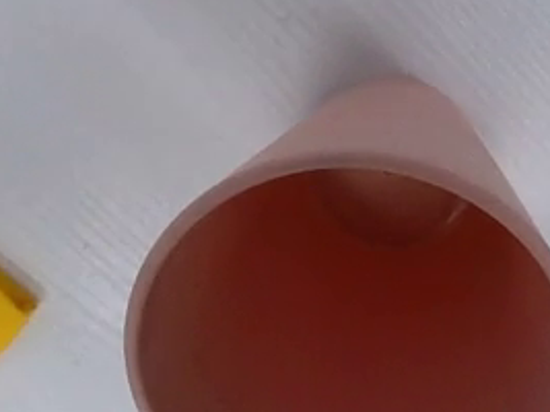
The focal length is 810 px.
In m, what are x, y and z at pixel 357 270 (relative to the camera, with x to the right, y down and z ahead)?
(0.027, 0.021, 0.258)

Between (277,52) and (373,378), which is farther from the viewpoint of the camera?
(277,52)

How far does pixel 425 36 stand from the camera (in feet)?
0.816

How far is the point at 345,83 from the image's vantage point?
0.847 ft

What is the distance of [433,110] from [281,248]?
2.29 inches

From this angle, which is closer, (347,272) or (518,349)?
(518,349)

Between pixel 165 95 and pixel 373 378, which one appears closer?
pixel 373 378

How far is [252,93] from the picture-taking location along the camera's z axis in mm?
265

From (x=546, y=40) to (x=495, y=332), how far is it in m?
0.096

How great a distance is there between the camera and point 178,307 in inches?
6.59

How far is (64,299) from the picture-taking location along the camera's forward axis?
0.999 feet

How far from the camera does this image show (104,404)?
31.8 cm

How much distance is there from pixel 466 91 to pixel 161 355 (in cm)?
13.8

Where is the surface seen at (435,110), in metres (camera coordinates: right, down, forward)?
(0.043, -0.025, 0.216)

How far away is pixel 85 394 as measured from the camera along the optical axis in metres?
0.318

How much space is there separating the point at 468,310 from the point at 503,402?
4.8 centimetres

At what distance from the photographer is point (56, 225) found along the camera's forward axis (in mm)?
294

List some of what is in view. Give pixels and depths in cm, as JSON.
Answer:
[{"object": "pink cup", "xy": [355, 349], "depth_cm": 22.0}]
